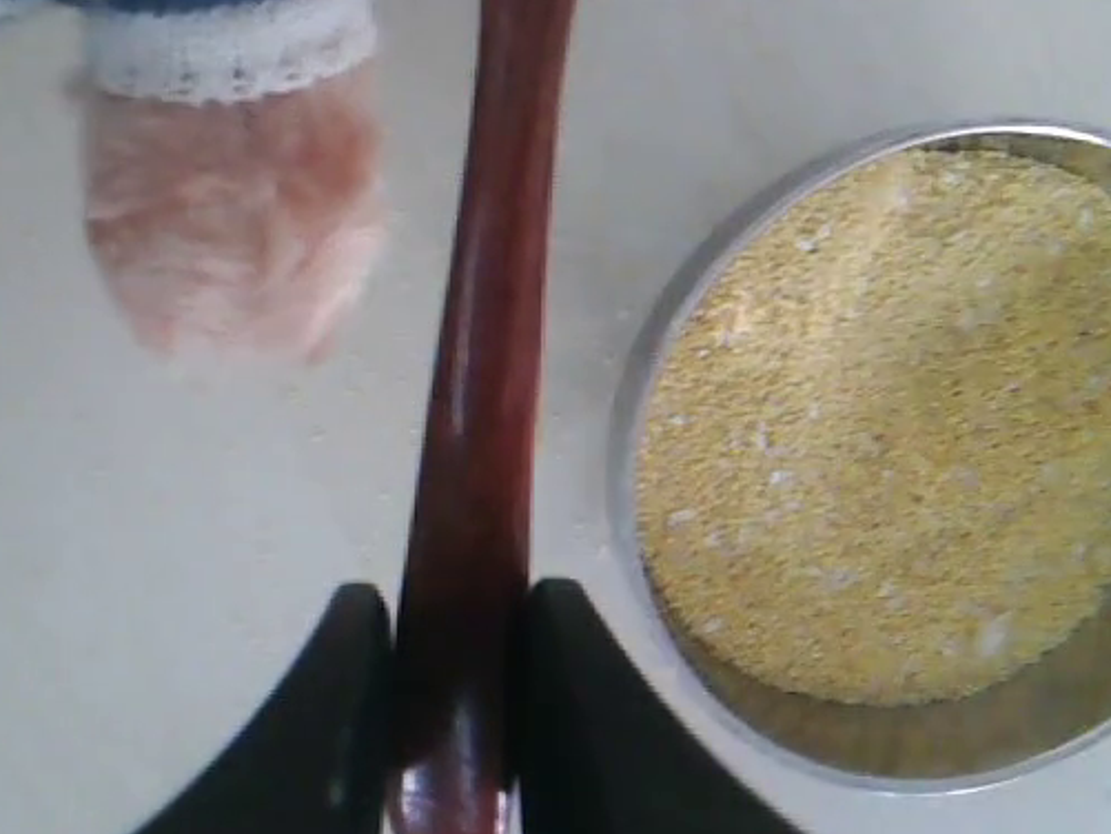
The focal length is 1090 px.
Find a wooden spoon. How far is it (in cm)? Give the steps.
Pixel: (471, 535)
Opposite edges: (436, 378), (537, 388)
Size in pixels = √((537 - 436)² + (388 - 378)²) = 101 px
Physical size ≈ 1.1 cm
Distance = focal length · physical size / size in pixels = 1090 · 1.1 / 101 = 11.9 cm
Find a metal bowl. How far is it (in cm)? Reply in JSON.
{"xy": [943, 746], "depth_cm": 24.0}
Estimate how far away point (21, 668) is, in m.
0.274
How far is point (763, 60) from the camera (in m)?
0.259
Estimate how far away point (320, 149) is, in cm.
16.7
